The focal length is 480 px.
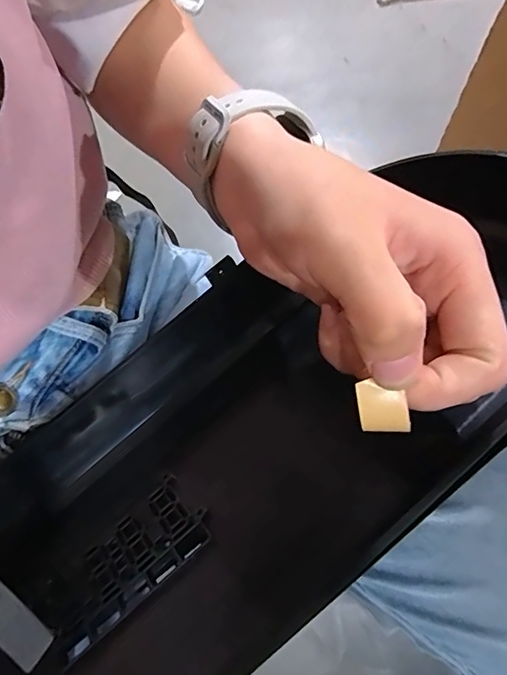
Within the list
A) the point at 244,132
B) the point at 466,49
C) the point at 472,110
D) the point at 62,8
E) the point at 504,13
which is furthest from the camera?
the point at 466,49

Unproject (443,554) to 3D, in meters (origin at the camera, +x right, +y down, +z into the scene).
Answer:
(0.084, 0.096, 0.213)

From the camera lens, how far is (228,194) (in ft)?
0.638

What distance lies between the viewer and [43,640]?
0.187 metres

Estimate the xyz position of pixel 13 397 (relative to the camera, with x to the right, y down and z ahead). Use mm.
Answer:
(-128, 32, 255)

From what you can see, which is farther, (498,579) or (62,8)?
(62,8)

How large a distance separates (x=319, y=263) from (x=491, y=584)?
157 millimetres

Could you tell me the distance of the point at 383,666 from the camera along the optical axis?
0.391 meters

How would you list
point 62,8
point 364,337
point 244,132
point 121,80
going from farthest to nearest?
point 121,80
point 62,8
point 244,132
point 364,337

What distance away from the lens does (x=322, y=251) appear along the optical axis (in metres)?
0.145

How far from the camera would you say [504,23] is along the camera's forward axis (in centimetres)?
31.2

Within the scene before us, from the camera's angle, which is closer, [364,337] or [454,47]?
[364,337]

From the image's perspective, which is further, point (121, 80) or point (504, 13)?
point (504, 13)

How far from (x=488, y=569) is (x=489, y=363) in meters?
0.107

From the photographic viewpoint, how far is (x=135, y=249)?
328 millimetres

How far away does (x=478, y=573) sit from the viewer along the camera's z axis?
0.673 feet

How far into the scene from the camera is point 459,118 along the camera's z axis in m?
0.371

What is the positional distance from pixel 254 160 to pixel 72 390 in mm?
163

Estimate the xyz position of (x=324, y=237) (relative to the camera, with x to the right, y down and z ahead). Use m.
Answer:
(0.021, -0.030, 0.145)

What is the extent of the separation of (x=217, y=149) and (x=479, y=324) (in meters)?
0.118

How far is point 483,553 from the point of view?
8.10 inches

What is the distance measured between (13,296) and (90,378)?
79mm

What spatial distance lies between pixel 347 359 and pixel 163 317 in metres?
0.171
